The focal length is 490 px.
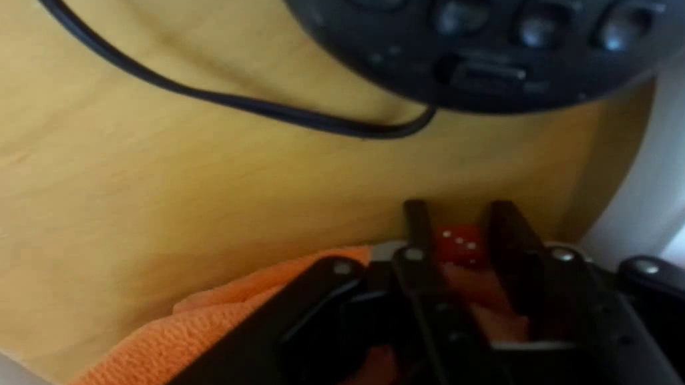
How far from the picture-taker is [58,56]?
13.5cm

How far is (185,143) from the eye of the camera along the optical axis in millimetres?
153

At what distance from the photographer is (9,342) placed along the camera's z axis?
218 millimetres

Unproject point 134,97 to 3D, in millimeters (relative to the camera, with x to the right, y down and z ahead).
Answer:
(-59, -27, 143)

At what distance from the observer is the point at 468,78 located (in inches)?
3.79

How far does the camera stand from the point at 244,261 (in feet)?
0.613

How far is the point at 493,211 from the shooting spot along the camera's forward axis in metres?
0.160

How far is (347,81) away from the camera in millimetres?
138

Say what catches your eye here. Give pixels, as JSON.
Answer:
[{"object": "orange blanket", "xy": [215, 333]}]

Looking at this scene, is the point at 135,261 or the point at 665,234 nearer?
the point at 665,234

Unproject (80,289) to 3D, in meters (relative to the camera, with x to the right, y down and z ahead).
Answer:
(-0.102, 0.038, 0.197)

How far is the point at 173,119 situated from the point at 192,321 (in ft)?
0.199

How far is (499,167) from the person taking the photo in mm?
157

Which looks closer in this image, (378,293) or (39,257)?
(378,293)

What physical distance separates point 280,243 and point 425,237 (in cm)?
6.3

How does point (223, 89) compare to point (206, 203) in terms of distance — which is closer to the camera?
point (223, 89)

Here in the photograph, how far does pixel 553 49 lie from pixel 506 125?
0.187 ft

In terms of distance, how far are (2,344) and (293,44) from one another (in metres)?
0.189
